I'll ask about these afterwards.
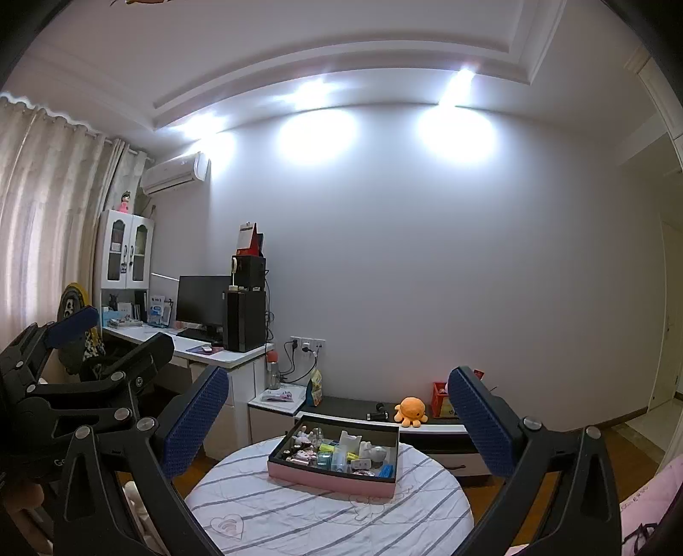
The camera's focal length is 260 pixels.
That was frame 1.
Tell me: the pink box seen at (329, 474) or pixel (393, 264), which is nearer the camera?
the pink box seen at (329, 474)
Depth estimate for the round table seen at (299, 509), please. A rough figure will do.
37 cm
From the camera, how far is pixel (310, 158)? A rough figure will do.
172 cm
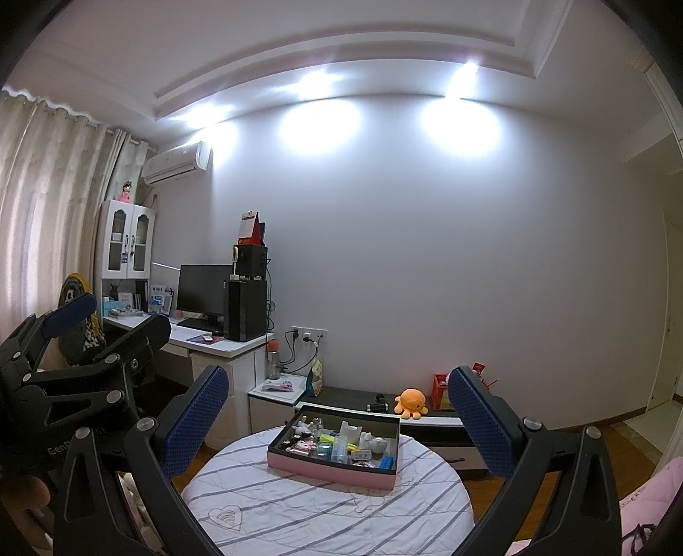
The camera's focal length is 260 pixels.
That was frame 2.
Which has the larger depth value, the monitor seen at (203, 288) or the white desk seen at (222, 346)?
the monitor
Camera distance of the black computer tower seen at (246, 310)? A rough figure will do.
148 cm
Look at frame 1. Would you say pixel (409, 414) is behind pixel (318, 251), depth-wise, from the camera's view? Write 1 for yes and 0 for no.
0
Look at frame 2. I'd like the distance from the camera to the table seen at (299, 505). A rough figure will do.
37 cm
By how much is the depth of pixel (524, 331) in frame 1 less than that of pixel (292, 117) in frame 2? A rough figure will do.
32 cm
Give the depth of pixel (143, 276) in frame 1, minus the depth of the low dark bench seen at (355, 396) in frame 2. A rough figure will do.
49 cm
